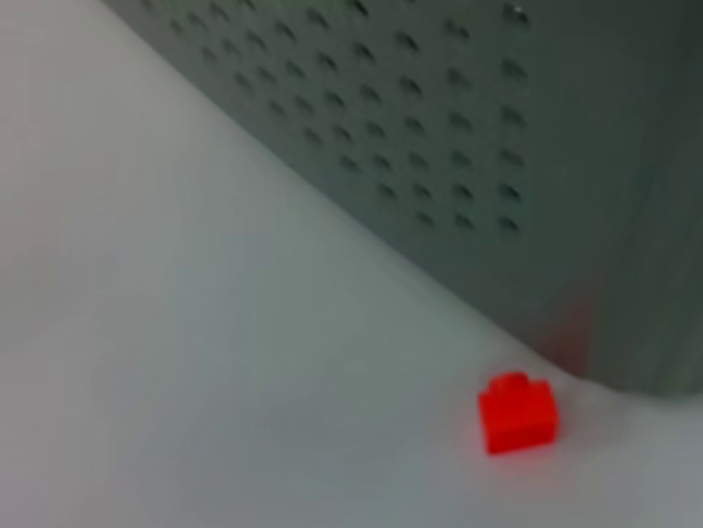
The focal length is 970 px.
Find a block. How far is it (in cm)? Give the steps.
Position in the image: (520, 412)
Endpoints: (480, 417), (555, 404)
Apparent span = √((555 − 480)² + (417 − 404)²) = 76 px
True span ≈ 1.6 cm
Depth = focal length × true span ÷ apparent span = 970 × 1.6 ÷ 76 = 20.4 cm
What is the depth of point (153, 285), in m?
0.249
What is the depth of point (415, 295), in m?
0.244
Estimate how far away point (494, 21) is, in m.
0.127
